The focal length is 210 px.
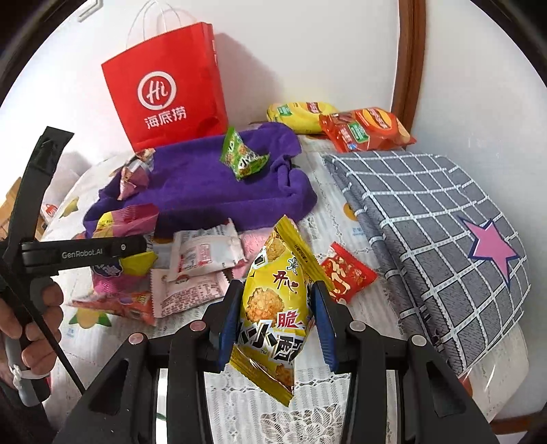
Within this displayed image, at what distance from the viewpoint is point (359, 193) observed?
0.232 metres

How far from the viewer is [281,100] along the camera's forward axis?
1.493ft

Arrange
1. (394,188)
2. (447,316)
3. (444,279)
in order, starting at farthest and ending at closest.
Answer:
(394,188)
(444,279)
(447,316)

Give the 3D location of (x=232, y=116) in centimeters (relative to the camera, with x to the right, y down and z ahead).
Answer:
(-11.5, -29.4, 47.0)

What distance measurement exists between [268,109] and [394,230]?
0.401 metres

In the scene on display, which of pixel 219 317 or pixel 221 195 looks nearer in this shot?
pixel 219 317

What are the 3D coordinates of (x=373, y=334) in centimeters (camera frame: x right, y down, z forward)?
(3.7, 4.0, 6.9)

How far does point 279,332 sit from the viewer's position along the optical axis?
8.9 centimetres

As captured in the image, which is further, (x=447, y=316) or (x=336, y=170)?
(x=336, y=170)

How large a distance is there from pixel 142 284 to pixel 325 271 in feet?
0.617

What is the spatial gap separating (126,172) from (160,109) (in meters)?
0.169

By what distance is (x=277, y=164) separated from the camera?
0.892 ft

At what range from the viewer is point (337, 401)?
12.0 cm

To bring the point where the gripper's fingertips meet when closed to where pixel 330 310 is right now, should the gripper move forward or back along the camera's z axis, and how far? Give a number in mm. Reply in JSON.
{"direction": "back", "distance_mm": 43}

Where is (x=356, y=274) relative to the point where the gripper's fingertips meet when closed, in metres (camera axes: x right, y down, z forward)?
(0.068, 0.001, 0.046)

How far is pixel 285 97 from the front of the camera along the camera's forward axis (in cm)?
45.0

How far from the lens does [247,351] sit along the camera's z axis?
91 millimetres

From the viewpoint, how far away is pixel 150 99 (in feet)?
0.980

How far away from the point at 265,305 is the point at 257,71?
508 millimetres

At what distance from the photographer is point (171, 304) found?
167 millimetres

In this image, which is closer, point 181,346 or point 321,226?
point 181,346

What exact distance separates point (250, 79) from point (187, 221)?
39.4cm

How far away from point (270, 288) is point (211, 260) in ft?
0.341

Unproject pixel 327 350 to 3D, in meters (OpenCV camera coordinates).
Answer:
(0.020, 0.049, 0.076)

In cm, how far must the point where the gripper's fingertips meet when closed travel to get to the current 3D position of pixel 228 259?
7.7

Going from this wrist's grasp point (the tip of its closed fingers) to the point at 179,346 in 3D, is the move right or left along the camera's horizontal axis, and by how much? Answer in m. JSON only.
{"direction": "left", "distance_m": 0.037}

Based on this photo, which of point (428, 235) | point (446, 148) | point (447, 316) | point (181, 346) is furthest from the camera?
point (446, 148)
